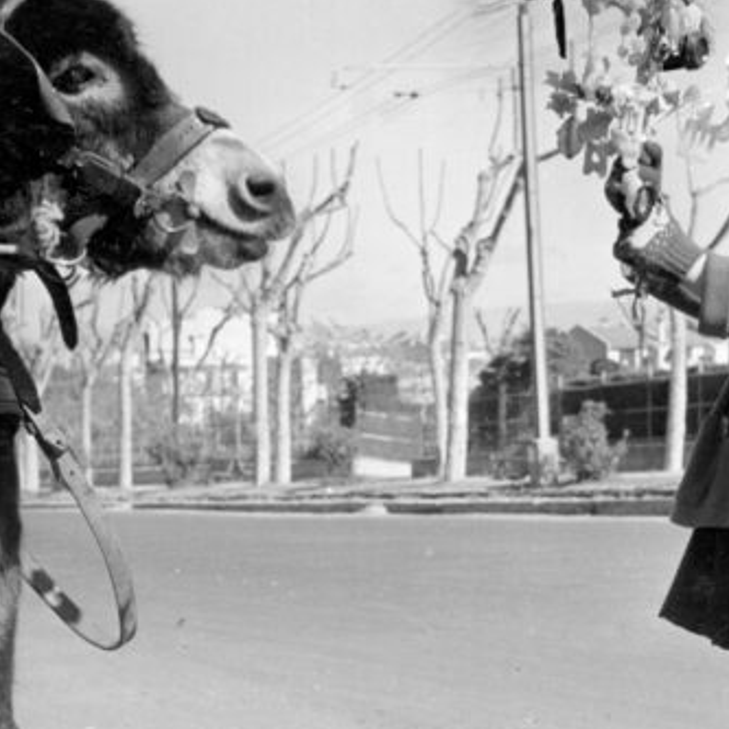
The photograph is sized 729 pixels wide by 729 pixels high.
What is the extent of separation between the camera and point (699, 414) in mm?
37270

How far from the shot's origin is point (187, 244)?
3.96 meters

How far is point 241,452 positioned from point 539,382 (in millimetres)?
25163

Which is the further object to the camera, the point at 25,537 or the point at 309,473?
the point at 309,473

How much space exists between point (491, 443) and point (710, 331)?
1696 inches

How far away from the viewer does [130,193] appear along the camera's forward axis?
391 cm

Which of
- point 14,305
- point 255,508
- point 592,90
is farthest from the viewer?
point 255,508

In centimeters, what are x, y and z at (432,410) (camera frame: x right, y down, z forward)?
(209, 142, 5683)

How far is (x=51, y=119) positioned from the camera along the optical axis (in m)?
3.88

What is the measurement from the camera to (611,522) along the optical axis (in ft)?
68.7

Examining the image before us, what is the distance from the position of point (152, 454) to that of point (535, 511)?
80.6ft

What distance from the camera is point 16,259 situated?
3.95 metres

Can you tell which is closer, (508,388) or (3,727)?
(3,727)

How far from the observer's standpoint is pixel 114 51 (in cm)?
404

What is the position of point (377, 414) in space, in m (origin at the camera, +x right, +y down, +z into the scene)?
(0.40, 1.52, 55.62)

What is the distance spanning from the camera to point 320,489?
37.8m

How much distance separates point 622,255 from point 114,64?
49.4 inches

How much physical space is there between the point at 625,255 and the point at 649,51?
0.42 m

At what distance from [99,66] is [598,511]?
20.1 m

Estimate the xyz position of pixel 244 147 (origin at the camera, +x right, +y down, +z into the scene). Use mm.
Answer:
(-261, -468, 3999)

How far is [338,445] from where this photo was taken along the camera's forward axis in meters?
44.4

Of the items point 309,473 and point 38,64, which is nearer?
point 38,64

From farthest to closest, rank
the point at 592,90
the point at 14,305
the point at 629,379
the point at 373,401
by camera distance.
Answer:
the point at 373,401 → the point at 629,379 → the point at 14,305 → the point at 592,90
